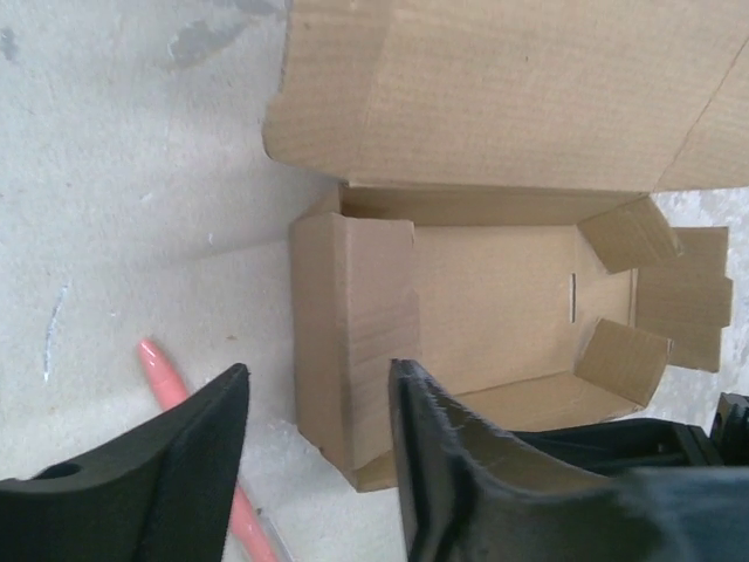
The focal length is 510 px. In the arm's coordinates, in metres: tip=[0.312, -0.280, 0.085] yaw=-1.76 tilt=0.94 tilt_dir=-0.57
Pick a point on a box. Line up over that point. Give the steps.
Box: at (501, 116)
Spot straight below the gripper: (253, 341)
Error right in the image ≈ 0.070 m
Error up in the image ≈ 0.086 m
Image right, in the arm's axes = (cos(yaw), sin(yaw)) = (cos(-1.76), sin(-1.76)) = (-0.188, -0.982)
Image up, in the arm's axes = (-sin(yaw), cos(yaw)) = (0.982, -0.188)
Move = error right * image right + error up * image up = 0.070 * (-0.188, -0.982) + 0.086 * (0.982, -0.188) = (0.071, -0.085) m
Goal = tip + move = (0.312, -0.280) + (0.071, -0.085) = (0.383, -0.365) m
Distance to move = sqrt(0.071^2 + (-0.085)^2) = 0.111 m
Lined up before the move (within 0.02 m)? 0.111 >= 0.02, so no
